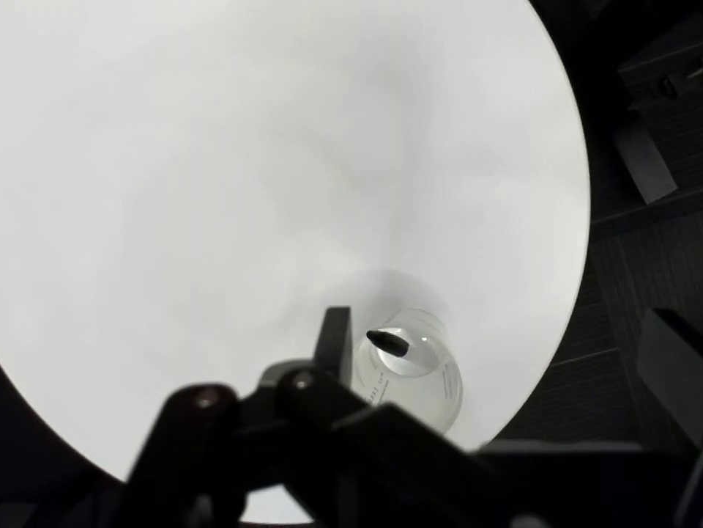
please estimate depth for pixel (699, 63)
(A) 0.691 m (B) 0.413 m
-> B
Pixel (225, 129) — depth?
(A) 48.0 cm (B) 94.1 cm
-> A
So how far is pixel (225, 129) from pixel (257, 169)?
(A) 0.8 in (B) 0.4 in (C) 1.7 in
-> C
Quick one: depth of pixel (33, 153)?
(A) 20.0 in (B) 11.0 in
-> A
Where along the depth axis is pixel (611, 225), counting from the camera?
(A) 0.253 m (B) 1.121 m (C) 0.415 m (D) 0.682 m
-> B
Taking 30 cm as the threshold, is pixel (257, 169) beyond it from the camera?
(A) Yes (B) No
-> A
